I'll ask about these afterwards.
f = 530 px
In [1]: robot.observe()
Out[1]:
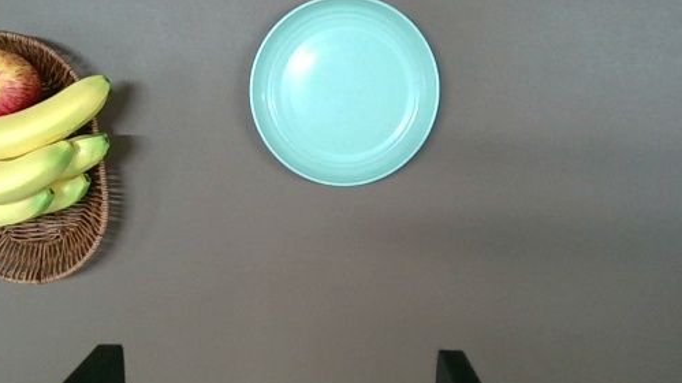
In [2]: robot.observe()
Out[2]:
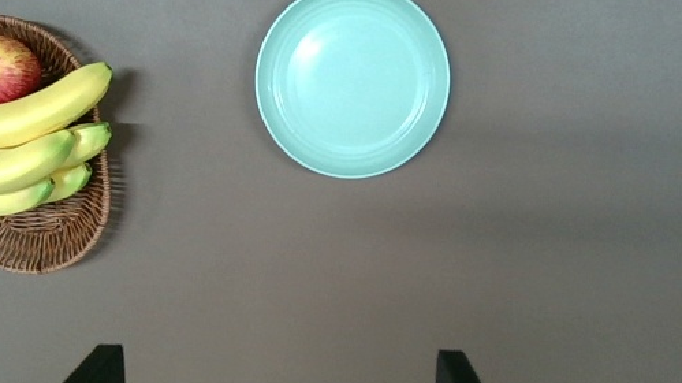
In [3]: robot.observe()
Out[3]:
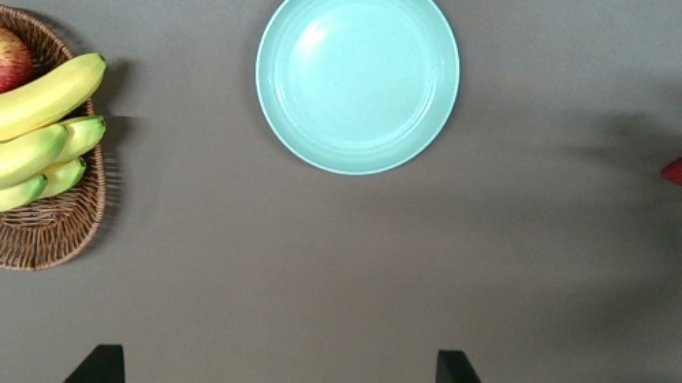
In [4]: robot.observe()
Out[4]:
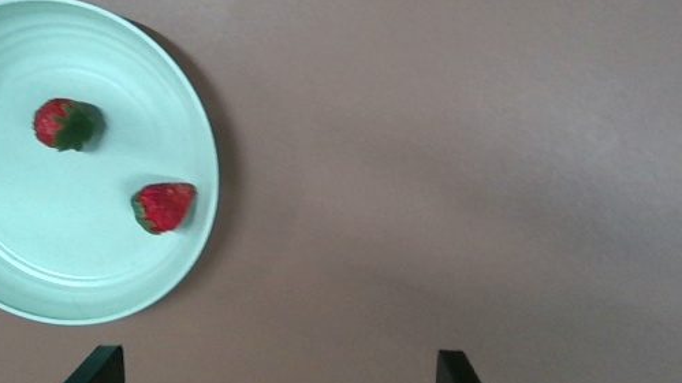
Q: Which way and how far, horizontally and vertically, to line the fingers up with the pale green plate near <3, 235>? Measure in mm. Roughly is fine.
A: left: 193, up: 10
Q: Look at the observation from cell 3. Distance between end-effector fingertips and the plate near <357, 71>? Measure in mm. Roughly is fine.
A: 413
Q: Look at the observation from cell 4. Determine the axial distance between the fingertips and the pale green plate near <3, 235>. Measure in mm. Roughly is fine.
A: 180
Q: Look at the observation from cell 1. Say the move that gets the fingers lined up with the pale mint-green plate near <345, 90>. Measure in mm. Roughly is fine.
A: right: 43, up: 122
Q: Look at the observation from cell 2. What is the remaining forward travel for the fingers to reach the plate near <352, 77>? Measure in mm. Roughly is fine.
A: 408
